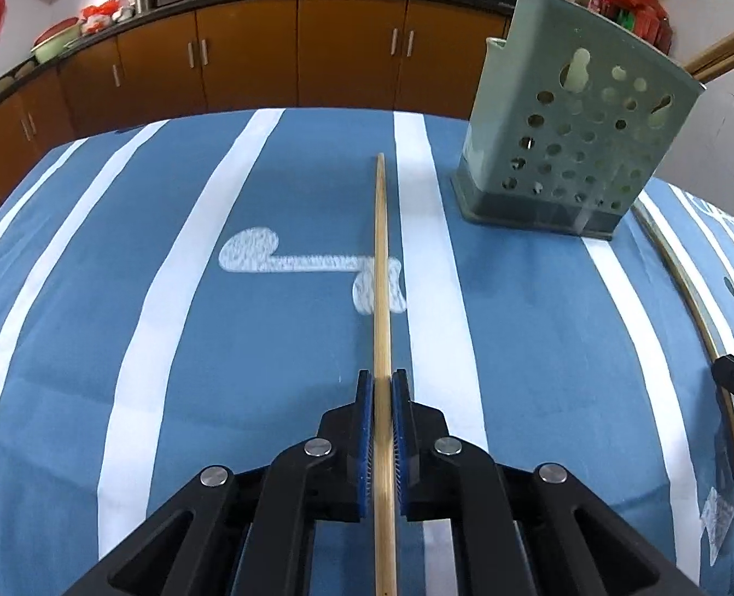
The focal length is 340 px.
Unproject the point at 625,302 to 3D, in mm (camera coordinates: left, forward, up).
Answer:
(-163, 168, -3)

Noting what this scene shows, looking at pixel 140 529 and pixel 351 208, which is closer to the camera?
pixel 140 529

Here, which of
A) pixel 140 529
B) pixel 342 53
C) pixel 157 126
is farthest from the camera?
pixel 342 53

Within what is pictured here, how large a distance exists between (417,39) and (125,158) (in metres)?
1.149

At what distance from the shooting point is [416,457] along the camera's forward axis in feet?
0.251

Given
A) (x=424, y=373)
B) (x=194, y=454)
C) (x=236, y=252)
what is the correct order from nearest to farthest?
1. (x=194, y=454)
2. (x=424, y=373)
3. (x=236, y=252)

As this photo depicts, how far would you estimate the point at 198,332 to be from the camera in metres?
0.140

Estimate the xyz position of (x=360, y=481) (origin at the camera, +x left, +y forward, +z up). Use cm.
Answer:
(0.2, 7.1, -4.3)

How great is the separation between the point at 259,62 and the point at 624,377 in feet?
4.431

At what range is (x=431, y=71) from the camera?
1.054 meters

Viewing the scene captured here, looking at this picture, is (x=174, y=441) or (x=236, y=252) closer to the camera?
(x=174, y=441)

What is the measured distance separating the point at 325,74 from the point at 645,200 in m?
1.169

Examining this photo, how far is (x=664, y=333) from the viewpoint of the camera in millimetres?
155

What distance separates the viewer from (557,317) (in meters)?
0.158

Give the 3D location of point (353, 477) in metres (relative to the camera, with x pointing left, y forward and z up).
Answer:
(0.004, 0.072, -0.042)

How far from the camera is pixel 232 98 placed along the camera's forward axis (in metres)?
1.084

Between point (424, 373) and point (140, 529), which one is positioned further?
point (424, 373)

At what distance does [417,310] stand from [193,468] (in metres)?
0.118

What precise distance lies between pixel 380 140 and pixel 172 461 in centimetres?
25.5

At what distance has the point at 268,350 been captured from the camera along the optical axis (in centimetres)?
13.8

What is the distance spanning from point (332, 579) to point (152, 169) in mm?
289

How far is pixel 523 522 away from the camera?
2.42 inches

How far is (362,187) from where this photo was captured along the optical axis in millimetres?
209
